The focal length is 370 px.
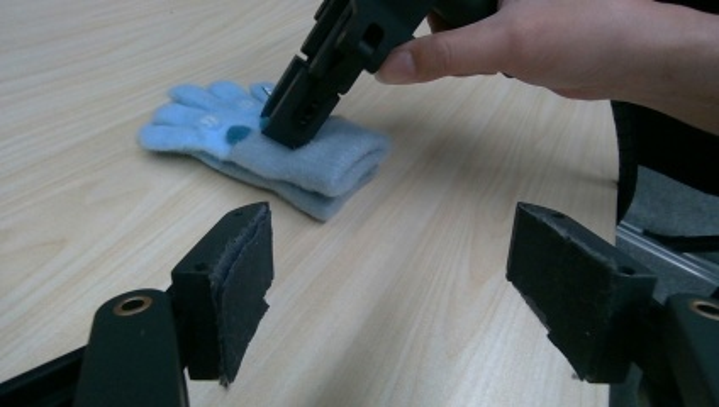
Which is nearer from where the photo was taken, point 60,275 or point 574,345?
point 574,345

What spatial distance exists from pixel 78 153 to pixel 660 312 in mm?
249

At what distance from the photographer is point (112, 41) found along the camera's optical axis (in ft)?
0.910

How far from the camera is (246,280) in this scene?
8.2 centimetres

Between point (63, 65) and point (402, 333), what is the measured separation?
0.280m

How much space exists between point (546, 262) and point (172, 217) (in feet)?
0.547

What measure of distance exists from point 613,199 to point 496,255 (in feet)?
0.396

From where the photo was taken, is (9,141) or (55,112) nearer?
(9,141)

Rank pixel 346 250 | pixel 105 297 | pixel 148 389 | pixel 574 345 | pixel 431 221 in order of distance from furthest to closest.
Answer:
pixel 431 221
pixel 346 250
pixel 105 297
pixel 574 345
pixel 148 389

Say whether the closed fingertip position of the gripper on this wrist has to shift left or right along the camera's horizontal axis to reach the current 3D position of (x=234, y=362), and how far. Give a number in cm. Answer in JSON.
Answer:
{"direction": "left", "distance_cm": 3.5}

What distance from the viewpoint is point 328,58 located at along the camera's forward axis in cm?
16.0

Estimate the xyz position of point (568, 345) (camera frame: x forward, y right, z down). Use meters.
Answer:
(0.078, 0.045, 0.030)

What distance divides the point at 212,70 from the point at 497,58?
20.9 centimetres

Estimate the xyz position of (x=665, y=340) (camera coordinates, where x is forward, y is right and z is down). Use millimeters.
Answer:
(61, 51, 23)

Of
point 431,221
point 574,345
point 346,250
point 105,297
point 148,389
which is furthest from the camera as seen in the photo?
point 431,221

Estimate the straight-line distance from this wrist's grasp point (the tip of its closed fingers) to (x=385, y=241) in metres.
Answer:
0.083

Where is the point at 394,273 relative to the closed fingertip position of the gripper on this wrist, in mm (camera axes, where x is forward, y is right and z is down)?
(69, 7, 27)

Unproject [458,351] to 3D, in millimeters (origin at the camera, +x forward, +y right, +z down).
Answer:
(161, 43, 65)

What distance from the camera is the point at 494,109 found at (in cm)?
31.4

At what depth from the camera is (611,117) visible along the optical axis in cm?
34.3

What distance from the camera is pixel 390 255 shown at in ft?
0.624

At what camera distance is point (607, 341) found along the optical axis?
2.75 inches

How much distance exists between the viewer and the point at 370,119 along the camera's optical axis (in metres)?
0.270

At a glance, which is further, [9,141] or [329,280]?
[9,141]

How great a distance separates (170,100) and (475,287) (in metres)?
0.220

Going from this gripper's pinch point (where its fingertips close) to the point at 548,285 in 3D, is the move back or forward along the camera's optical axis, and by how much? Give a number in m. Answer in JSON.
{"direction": "back", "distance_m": 0.030}

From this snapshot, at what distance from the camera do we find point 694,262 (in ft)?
3.757
